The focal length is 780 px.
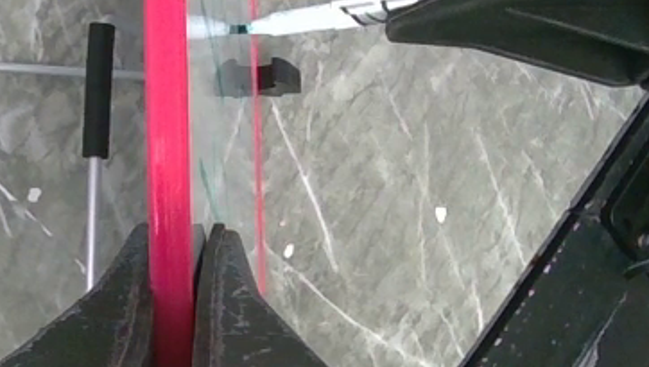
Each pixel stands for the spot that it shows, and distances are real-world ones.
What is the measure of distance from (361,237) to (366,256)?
1.2cm

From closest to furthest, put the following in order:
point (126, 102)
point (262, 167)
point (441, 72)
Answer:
point (126, 102) → point (262, 167) → point (441, 72)

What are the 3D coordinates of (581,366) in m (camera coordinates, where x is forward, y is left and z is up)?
(0.535, -0.165, -0.119)

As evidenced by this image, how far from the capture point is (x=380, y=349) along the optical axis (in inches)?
18.15

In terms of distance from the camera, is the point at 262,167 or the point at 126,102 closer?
the point at 126,102

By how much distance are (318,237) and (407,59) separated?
0.407 feet

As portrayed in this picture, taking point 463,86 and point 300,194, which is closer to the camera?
point 300,194

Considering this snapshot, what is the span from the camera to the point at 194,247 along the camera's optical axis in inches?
4.46

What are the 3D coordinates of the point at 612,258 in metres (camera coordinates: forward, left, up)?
(0.554, -0.192, -0.050)

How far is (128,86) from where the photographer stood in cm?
38.9

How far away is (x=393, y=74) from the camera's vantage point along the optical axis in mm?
473

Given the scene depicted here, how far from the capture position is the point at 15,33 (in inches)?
14.15

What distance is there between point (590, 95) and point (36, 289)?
391 mm

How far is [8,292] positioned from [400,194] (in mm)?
232

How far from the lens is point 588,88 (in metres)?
0.556

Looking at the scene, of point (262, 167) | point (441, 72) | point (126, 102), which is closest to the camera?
point (126, 102)

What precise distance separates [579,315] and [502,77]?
0.542 feet

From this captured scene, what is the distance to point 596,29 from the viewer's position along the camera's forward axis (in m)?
0.237

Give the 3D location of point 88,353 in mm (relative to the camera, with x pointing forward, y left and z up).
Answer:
(83, 26, -19)

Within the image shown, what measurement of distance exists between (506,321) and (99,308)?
442mm

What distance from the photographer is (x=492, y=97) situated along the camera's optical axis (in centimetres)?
51.2

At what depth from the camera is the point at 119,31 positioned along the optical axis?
15.22 inches
